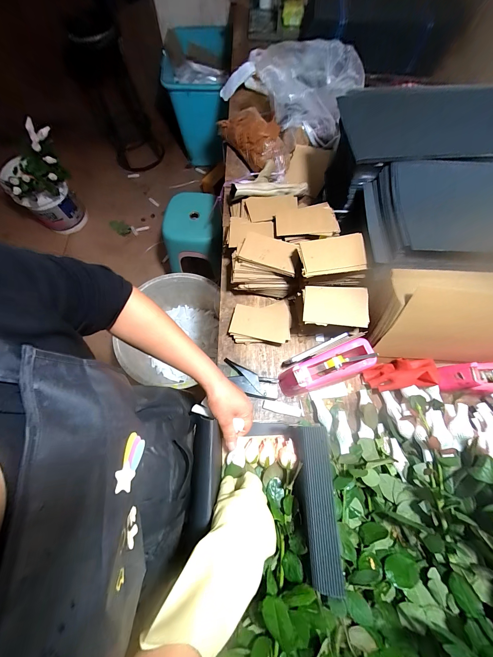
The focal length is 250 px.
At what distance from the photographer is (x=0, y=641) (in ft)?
0.46

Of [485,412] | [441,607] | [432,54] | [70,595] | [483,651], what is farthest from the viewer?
[432,54]

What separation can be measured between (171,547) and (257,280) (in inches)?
21.43

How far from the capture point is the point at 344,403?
600 millimetres

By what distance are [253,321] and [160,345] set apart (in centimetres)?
29.1

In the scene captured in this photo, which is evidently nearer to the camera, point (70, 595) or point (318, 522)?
point (70, 595)

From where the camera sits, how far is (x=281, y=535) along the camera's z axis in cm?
40.5

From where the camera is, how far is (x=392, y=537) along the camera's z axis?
0.48 metres

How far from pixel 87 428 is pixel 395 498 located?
22.21 inches

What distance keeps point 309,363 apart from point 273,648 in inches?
17.50

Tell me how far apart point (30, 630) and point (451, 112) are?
42.57 inches

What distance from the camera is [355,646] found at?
1.350 ft

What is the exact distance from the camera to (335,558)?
337 mm

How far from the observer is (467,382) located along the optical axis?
539 millimetres

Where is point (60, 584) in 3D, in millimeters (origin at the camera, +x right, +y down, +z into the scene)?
(-125, 173, 166)

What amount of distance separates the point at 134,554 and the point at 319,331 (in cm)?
55.3

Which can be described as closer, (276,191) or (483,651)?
(483,651)

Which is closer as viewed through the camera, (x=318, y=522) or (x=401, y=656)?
(x=318, y=522)

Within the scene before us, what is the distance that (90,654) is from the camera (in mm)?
179

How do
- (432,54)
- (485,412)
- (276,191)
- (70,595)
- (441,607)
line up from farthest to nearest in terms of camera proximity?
(432,54) → (276,191) → (485,412) → (441,607) → (70,595)

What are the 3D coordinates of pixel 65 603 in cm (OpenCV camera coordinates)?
(-12.2, 18.5, 16.7)

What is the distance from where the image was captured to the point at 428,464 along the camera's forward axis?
0.46 metres

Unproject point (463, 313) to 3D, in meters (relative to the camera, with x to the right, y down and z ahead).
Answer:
(0.433, -0.030, 0.494)
